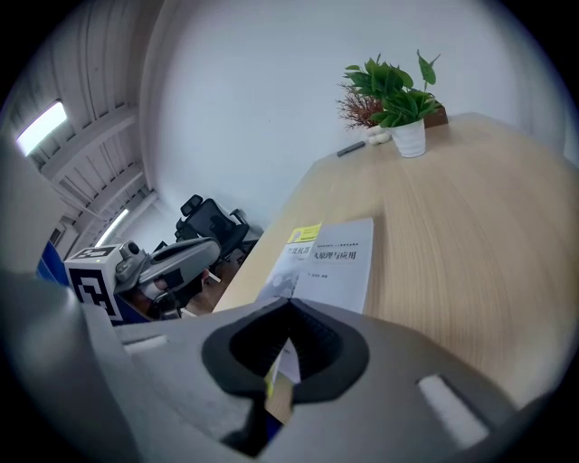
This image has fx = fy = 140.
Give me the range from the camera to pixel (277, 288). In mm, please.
Roughly 238 millimeters.
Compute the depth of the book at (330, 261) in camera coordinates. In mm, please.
Roughly 215 millimeters.
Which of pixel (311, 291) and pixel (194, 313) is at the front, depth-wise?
Pixel (311, 291).
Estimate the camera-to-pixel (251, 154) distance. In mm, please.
Roughly 1018 millimeters.
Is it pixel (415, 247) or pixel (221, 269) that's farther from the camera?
Pixel (221, 269).
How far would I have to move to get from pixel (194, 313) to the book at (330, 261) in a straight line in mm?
Roughly 2801 millimeters.
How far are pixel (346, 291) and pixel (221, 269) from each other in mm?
Roughly 2661 millimeters.
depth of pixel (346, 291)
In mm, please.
Roughly 164 millimeters.
